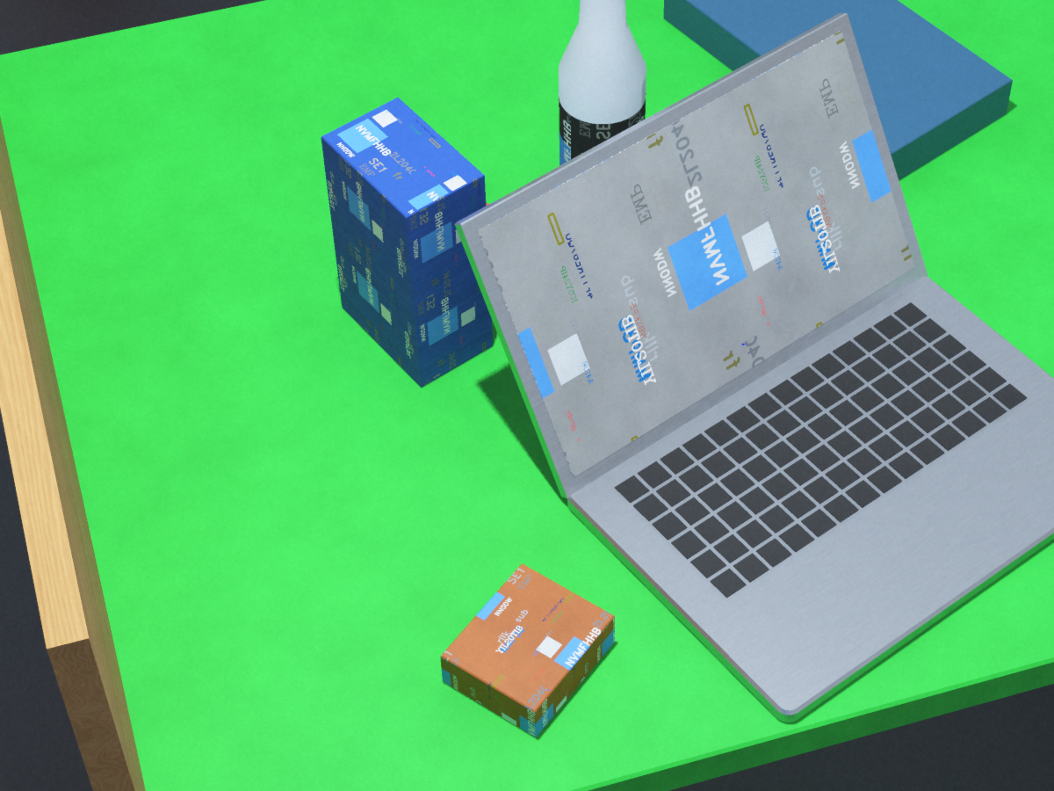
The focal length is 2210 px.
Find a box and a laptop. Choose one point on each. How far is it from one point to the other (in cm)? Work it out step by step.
Box: at (528, 649), depth: about 133.0 cm
Laptop: at (768, 374), depth: about 149.1 cm
Offset across the image: about 23.2 cm
Depth offset = 149.1 - 133.0 = 16.1 cm
Total distance = sqrt(offset across the image^2 + depth offset^2) = sqrt(23.2^2 + 16.1^2) = 28.2 cm
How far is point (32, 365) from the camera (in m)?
1.153
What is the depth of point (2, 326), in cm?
117.1
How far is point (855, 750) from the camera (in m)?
2.304
